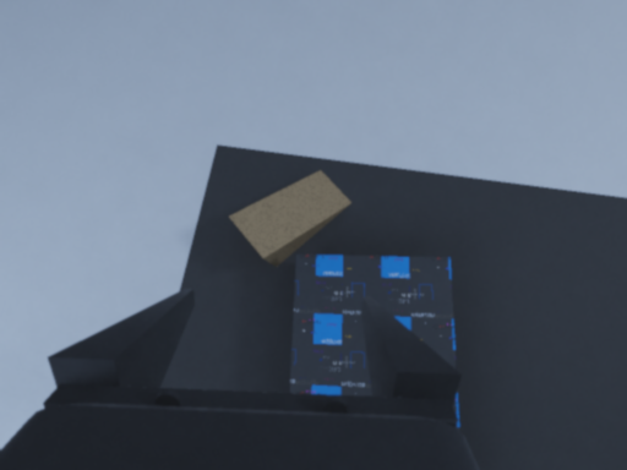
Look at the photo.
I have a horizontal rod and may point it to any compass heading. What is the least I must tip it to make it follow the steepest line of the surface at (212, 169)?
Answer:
2°
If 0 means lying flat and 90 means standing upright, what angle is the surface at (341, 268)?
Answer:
0°
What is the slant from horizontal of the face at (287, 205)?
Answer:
30°
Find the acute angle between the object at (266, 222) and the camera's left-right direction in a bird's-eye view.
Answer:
40°
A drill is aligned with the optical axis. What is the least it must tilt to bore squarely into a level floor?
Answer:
13°
